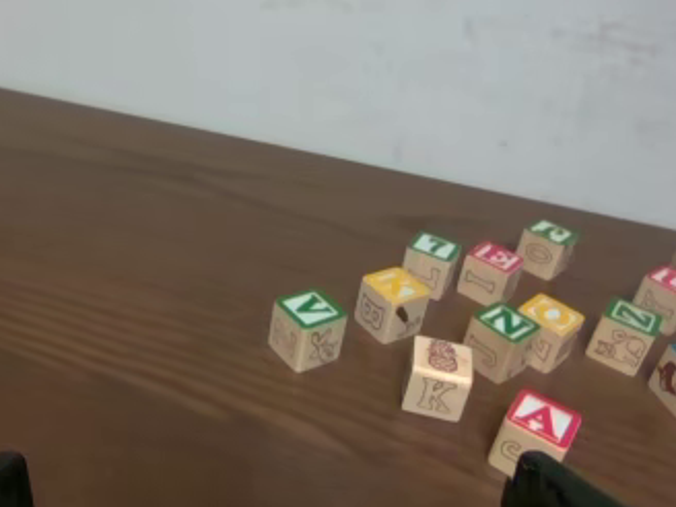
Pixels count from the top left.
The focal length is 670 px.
Prompt: how wide the cube at pixel (435, 394) is? Roughly is fine.
Response: 3 centimetres

Prompt: What's the range from the camera to the cube at pixel (435, 394)? Roughly is fine.
Response: 34 centimetres from the camera.

